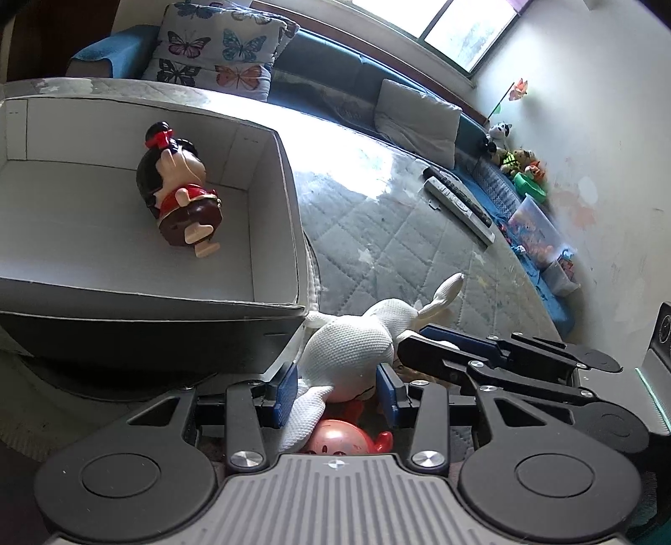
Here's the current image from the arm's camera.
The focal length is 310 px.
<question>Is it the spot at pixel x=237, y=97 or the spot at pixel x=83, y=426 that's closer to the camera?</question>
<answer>spot at pixel x=83, y=426</answer>
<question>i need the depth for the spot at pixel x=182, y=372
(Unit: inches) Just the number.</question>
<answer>6.3</answer>
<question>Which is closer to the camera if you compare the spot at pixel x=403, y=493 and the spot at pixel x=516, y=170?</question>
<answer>spot at pixel x=403, y=493</answer>
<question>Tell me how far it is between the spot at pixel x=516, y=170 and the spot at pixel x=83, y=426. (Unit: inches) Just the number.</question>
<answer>97.0</answer>
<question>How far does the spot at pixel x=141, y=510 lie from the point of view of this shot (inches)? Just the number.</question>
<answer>1.5</answer>
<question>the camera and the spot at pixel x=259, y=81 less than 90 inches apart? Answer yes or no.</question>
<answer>yes</answer>
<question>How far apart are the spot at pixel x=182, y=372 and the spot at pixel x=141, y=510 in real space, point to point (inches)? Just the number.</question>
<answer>5.2</answer>
